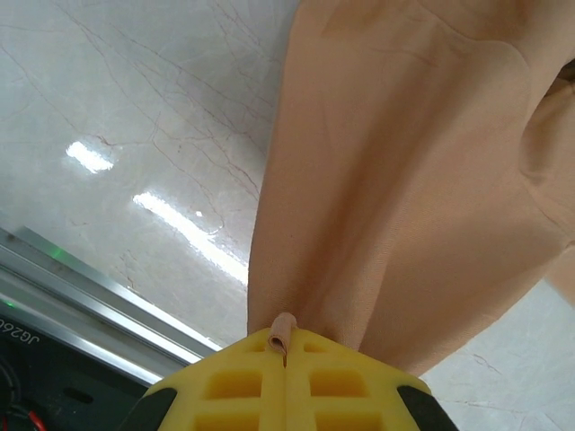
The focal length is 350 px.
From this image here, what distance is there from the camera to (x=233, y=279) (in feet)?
0.60

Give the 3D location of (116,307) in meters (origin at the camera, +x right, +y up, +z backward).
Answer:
(-0.093, -0.051, -0.196)

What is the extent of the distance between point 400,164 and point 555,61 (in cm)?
7.7

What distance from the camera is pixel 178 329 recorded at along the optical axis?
7.80 inches

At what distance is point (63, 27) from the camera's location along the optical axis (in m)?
0.13

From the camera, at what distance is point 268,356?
7.5cm

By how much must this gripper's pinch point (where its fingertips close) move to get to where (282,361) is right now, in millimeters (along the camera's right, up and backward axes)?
(-1, 5, 20)

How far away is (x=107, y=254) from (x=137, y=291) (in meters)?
0.02

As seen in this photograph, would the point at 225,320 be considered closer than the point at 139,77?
No

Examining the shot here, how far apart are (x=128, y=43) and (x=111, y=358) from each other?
0.16 metres

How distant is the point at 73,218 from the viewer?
0.524ft

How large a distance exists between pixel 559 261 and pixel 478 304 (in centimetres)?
5.9

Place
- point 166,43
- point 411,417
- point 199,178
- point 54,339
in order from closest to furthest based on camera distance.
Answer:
point 411,417
point 166,43
point 199,178
point 54,339

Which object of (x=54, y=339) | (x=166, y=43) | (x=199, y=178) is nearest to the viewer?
(x=166, y=43)

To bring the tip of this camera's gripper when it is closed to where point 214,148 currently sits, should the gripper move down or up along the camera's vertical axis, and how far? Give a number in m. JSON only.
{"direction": "up", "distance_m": 0.066}

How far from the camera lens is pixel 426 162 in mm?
159

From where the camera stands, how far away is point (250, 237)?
0.18 meters

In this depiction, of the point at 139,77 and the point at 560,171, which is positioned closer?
the point at 139,77

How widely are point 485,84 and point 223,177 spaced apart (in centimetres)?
12.2

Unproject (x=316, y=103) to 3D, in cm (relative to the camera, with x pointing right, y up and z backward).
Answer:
(1.5, 5.0, -15.7)

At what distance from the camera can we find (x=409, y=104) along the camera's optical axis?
0.16 metres

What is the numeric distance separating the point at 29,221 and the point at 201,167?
0.08 m

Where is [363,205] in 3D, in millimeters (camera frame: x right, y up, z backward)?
(35, 5, -154)

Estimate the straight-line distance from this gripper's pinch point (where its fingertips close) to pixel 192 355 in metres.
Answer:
0.14

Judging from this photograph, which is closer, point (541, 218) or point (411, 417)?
point (411, 417)

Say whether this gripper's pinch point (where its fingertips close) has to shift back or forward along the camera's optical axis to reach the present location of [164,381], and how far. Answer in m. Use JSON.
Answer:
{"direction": "back", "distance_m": 0.027}

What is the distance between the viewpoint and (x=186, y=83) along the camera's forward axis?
14.6cm
